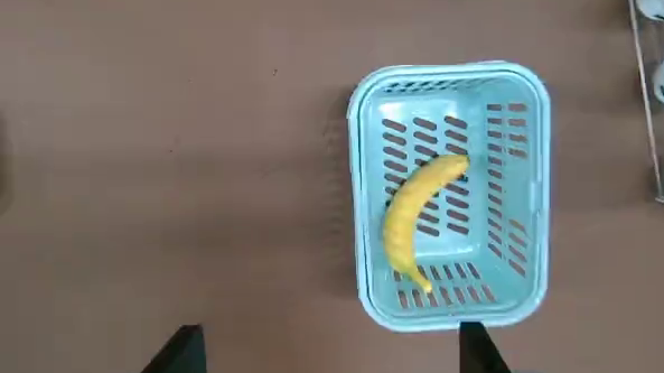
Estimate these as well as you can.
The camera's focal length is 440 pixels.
Along the gripper's axis, how far is the banana @ 443,169 ahead of the jaws?
[A] 11 centimeters
[B] 82 centimeters
[C] 21 centimeters
[D] 42 centimeters
[D] 42 centimeters
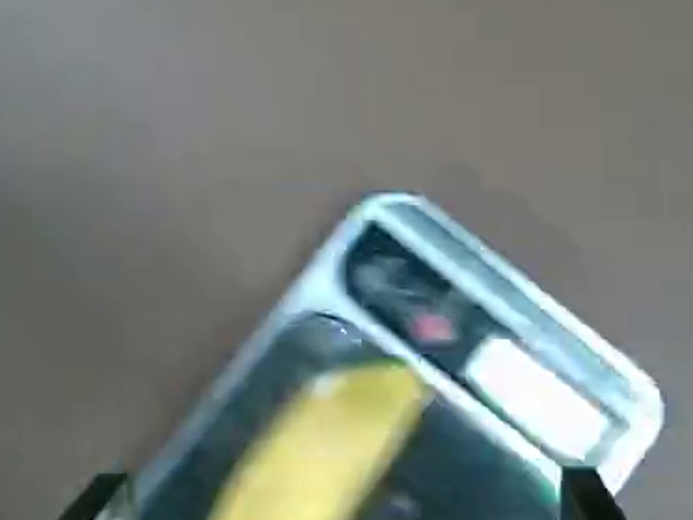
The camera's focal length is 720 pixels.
Along the gripper's axis, how far is the banana @ 282,517 ahead of the jaws?
[A] 28 centimeters
[B] 11 centimeters
[C] 17 centimeters
[D] 44 centimeters
[B] 11 centimeters
